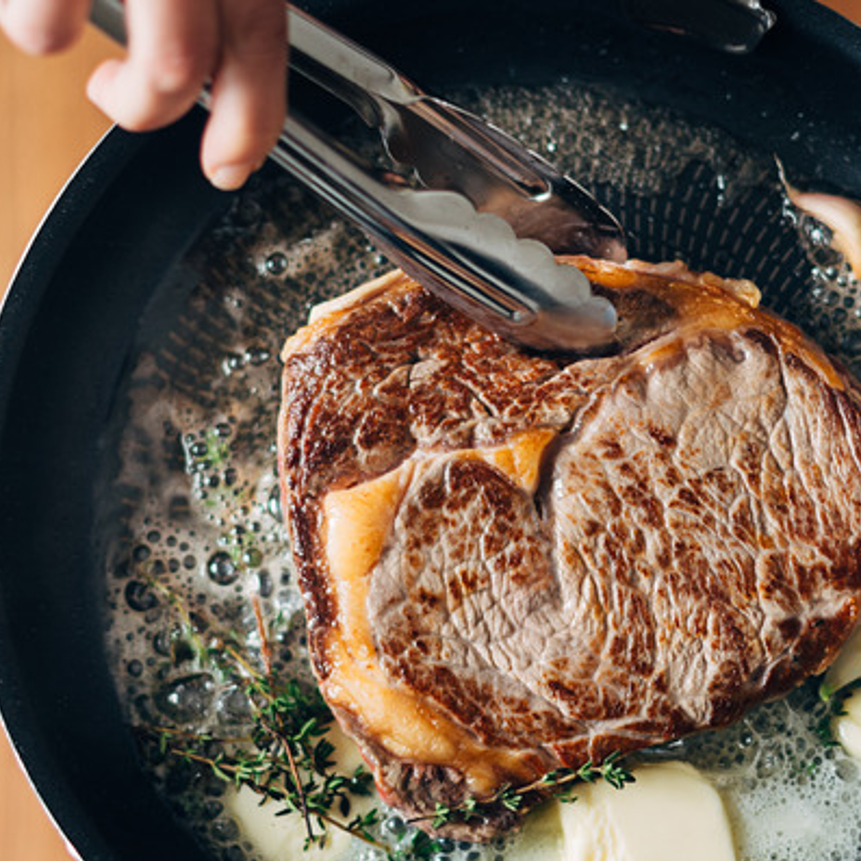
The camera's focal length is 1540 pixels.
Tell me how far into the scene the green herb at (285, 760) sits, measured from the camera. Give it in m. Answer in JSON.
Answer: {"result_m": 0.382}
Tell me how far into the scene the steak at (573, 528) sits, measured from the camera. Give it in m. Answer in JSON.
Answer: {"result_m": 0.368}
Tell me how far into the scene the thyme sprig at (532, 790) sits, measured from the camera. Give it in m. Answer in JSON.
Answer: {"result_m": 0.377}
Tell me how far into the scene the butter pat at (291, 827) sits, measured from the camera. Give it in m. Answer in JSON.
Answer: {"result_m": 0.398}
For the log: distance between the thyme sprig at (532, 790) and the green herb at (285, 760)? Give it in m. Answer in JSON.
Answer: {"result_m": 0.062}
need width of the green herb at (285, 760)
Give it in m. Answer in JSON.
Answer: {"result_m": 0.029}
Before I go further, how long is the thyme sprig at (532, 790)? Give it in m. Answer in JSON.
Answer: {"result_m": 0.053}
